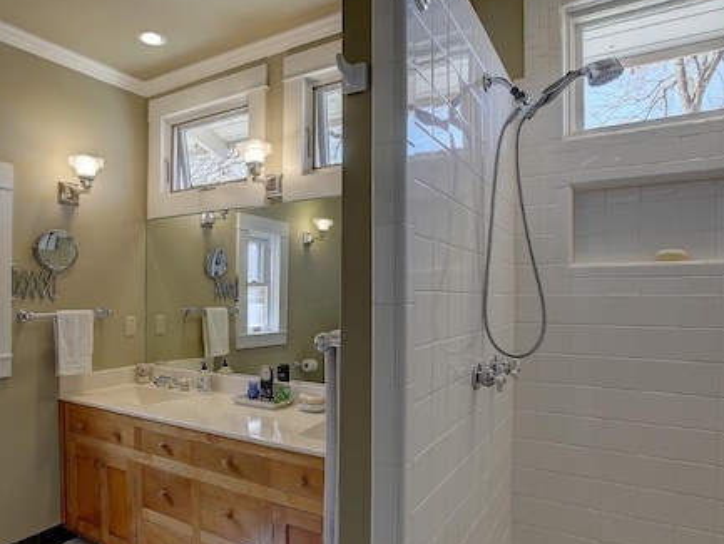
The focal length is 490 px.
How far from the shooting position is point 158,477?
6.97 ft

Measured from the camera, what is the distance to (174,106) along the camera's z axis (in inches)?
117

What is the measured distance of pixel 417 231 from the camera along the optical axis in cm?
111

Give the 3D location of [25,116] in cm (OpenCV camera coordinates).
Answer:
(-175, -80, 248)

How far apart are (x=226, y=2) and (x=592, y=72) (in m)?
1.66

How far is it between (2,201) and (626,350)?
2875mm

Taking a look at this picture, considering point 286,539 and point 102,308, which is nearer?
point 286,539

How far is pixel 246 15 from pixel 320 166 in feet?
2.58

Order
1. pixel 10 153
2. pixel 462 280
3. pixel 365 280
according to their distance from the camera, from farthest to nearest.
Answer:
pixel 10 153, pixel 462 280, pixel 365 280

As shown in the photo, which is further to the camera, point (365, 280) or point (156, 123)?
point (156, 123)

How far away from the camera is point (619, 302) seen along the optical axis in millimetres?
1846

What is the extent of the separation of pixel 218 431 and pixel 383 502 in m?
1.10

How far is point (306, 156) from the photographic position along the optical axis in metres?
2.52

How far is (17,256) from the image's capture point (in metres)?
2.41

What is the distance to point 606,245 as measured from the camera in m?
1.94

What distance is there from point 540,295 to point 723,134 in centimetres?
78

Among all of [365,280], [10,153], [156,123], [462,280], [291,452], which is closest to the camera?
[365,280]

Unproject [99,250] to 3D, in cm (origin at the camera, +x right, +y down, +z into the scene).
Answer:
(-155, -13, 280)

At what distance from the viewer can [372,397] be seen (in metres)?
1.07

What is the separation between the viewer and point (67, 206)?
8.68 feet

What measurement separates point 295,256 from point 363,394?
1.58 m

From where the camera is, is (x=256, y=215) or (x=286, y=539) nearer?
(x=286, y=539)

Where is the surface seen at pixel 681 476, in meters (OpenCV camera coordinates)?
(1.12, 0.72, 1.74)
